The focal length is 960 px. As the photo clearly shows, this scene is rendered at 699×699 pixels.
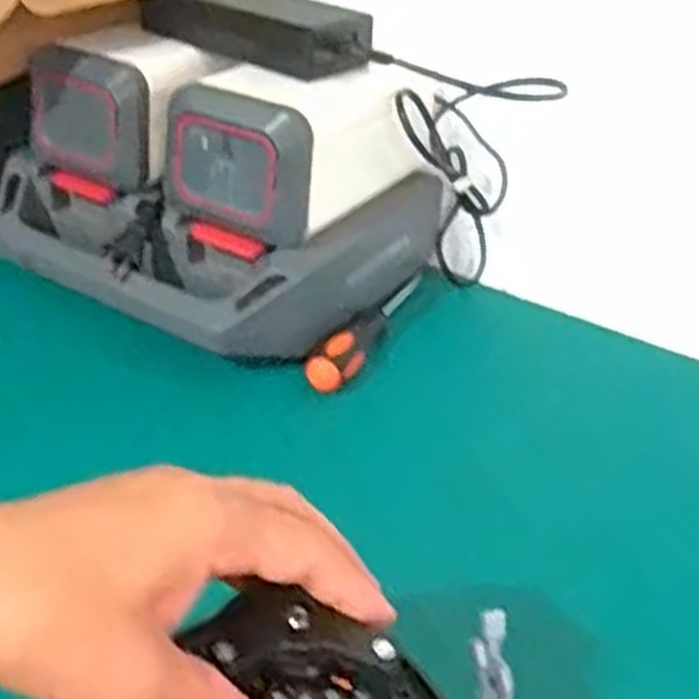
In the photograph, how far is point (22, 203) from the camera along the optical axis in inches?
27.10

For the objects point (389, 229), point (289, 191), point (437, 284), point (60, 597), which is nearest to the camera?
point (60, 597)

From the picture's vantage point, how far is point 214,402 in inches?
25.05

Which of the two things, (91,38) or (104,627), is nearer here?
(104,627)

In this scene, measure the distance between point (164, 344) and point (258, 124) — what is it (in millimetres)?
157

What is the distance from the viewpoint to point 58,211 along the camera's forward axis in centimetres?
70.9

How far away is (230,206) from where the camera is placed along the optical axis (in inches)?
24.56

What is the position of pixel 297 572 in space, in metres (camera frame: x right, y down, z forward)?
(-0.016, 0.068, 0.304)

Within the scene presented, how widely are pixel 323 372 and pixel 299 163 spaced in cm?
13.2

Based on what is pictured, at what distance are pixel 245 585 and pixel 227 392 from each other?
0.29m

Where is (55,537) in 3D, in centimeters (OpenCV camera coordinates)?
(-8.3, 5.3, 27.0)

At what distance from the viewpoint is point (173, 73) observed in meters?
0.66

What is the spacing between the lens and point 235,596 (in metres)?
0.35

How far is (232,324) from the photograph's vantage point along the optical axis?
60.4 cm

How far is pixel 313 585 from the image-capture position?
31.0cm

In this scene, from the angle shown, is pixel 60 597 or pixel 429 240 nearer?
pixel 60 597

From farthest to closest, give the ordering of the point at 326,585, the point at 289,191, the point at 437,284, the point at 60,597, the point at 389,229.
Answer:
the point at 437,284, the point at 389,229, the point at 289,191, the point at 326,585, the point at 60,597

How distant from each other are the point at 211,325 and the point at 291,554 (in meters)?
0.33

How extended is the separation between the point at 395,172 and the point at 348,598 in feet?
1.41

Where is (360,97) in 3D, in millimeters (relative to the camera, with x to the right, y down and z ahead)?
(8, -169, 636)

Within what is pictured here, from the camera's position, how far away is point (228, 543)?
0.28 metres

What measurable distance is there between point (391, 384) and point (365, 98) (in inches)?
7.65
